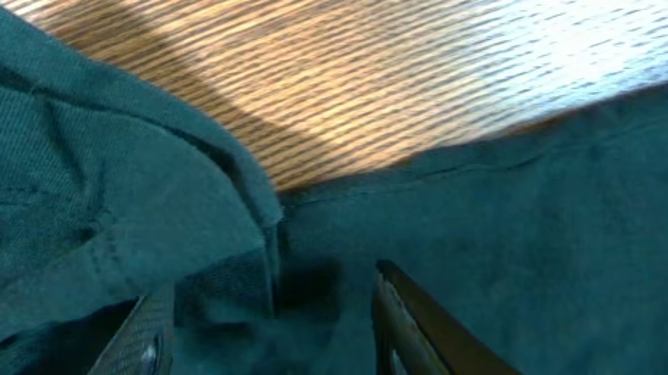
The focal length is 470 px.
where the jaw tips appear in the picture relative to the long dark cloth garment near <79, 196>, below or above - below
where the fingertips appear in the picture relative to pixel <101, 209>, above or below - below
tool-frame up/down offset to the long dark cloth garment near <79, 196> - up 1.9 cm
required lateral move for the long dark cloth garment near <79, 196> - left
